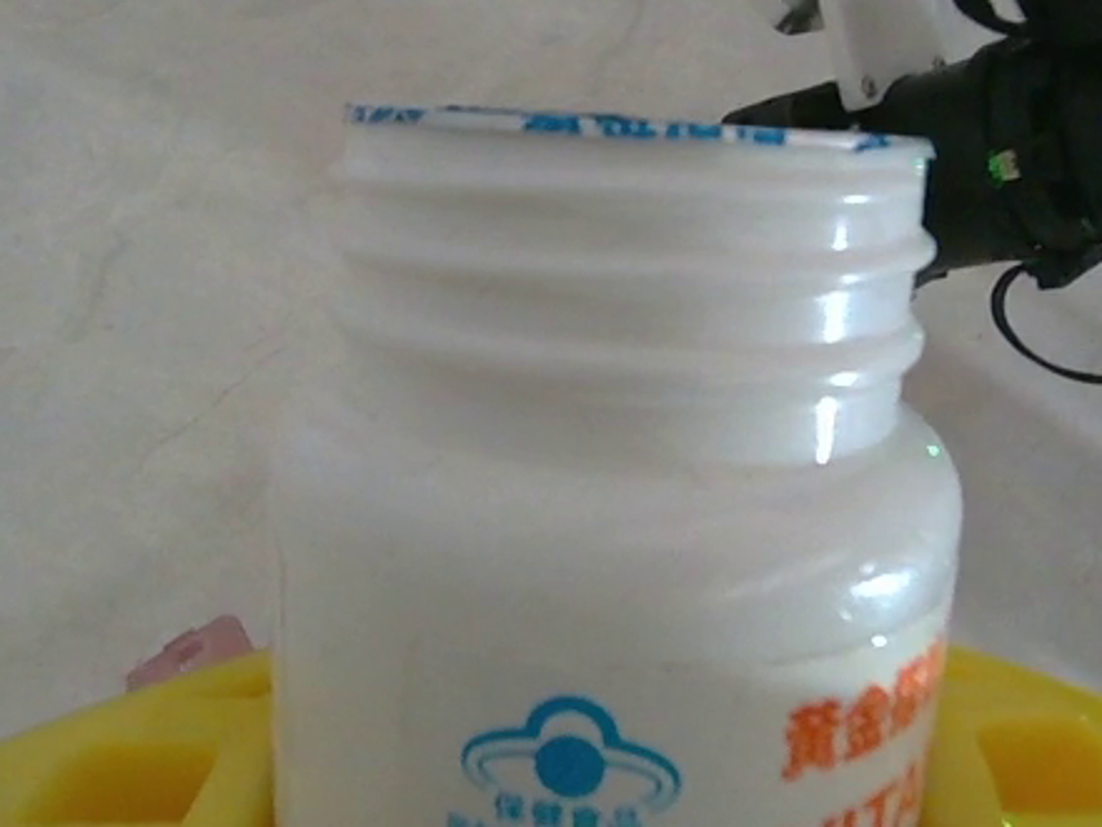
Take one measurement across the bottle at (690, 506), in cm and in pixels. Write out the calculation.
True size: about 4.3 cm
Edge pixels: (274, 506), (962, 506)
Size in the image = 962 - 274 = 688 px
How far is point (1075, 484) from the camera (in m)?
0.40
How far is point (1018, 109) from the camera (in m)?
0.23
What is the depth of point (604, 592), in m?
0.05
